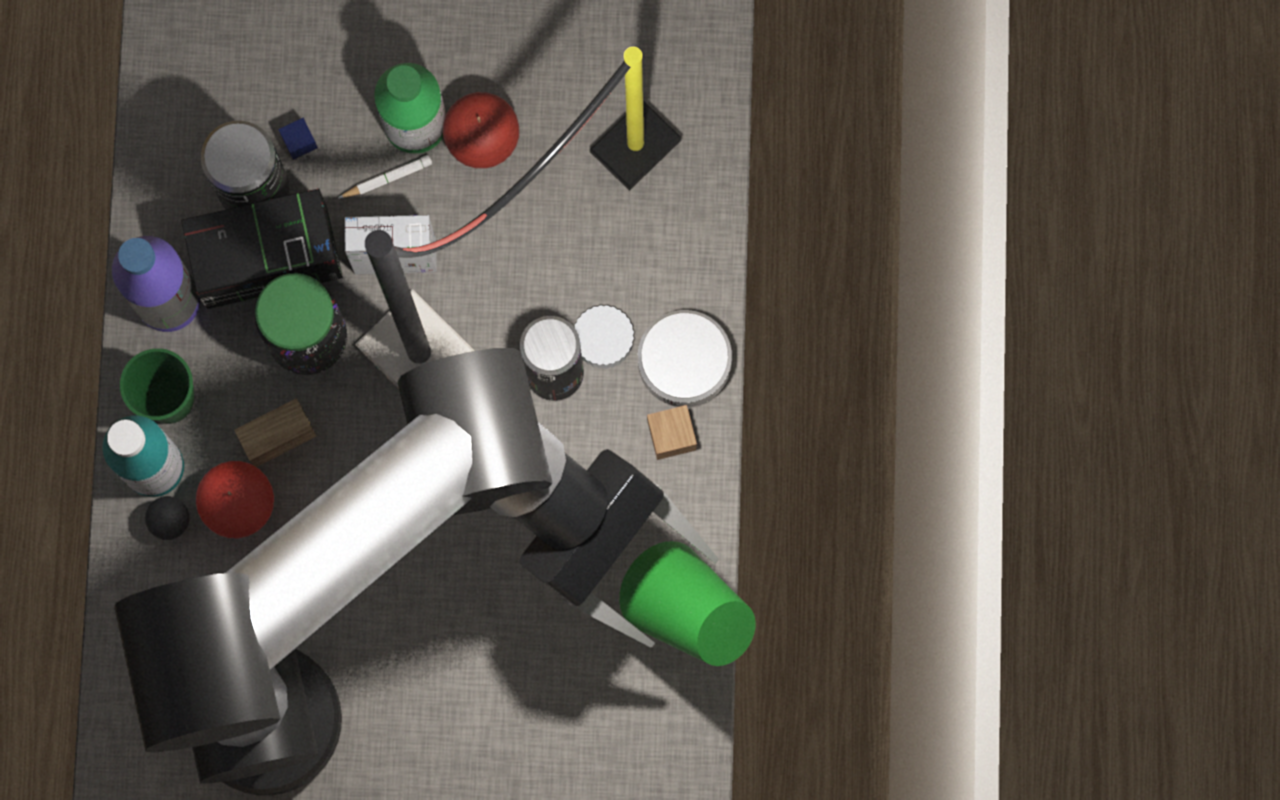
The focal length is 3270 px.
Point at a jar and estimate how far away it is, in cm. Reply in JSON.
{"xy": [301, 324], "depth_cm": 287.6}
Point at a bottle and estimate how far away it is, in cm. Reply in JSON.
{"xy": [155, 283], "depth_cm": 284.9}
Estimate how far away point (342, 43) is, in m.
3.043
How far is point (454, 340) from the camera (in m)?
2.976
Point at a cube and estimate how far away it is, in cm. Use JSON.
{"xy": [671, 432], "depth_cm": 293.8}
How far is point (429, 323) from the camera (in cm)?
297.9
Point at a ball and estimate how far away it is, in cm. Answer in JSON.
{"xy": [167, 518], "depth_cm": 292.4}
